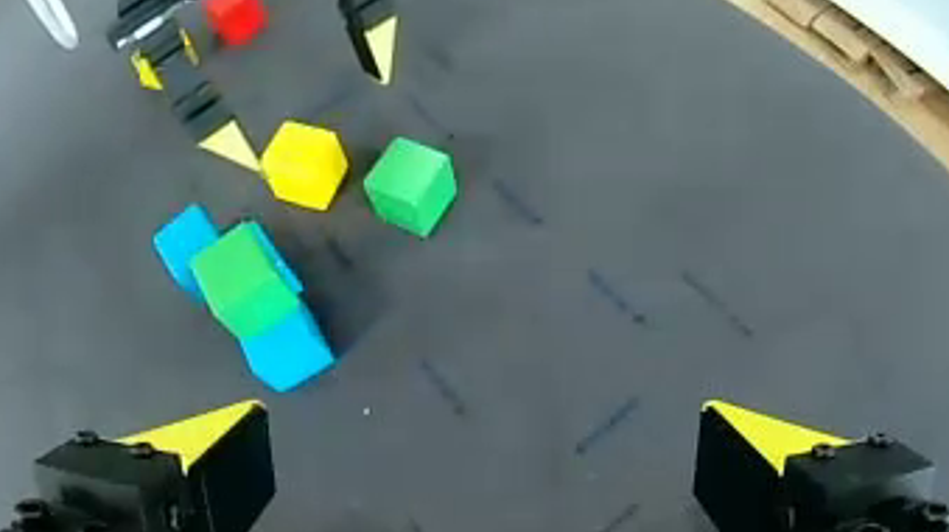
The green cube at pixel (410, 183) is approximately 1.5 inches in width.
